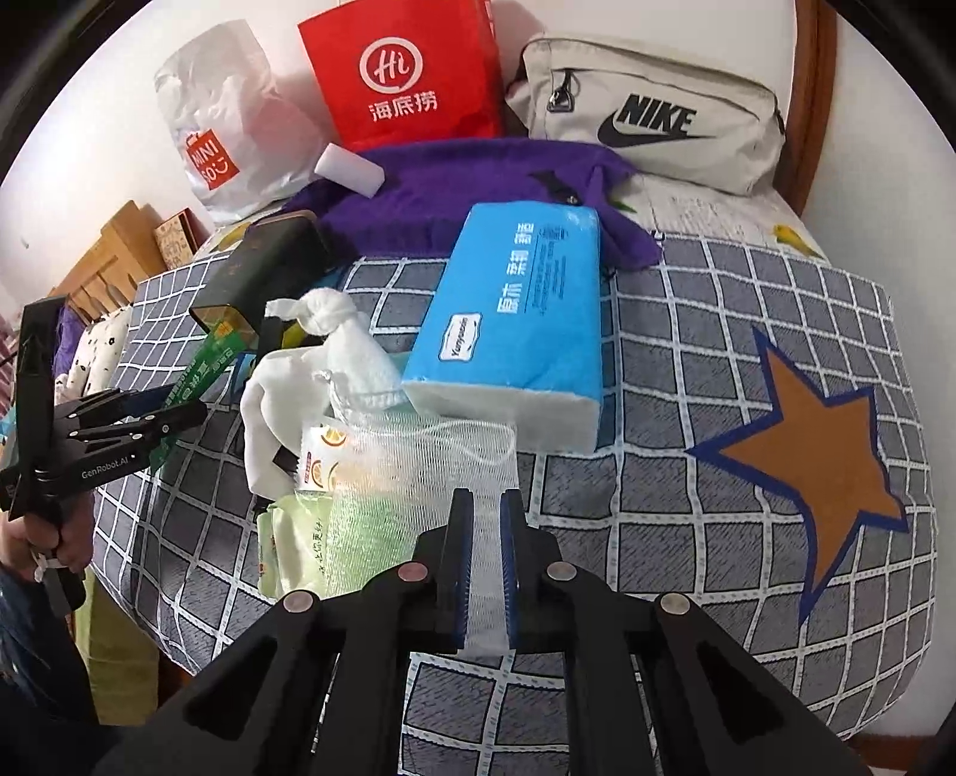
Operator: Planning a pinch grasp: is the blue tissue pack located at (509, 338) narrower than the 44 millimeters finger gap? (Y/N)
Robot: N
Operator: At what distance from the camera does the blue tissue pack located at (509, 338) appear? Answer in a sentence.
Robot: The blue tissue pack located at (509, 338) lies at roughly 0.159 meters from the camera.
